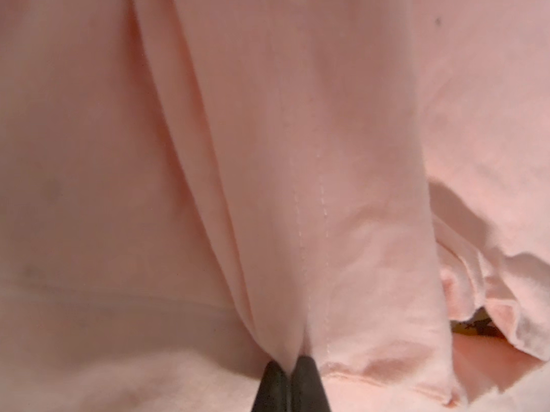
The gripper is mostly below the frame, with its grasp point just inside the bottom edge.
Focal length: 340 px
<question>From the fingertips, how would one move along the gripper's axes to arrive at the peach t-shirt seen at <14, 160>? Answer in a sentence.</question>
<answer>Seen from the gripper's frame, the fingertips reach the peach t-shirt seen at <14, 160> by moving 5.0 cm to the left, 6.4 cm up and 0.2 cm back.</answer>
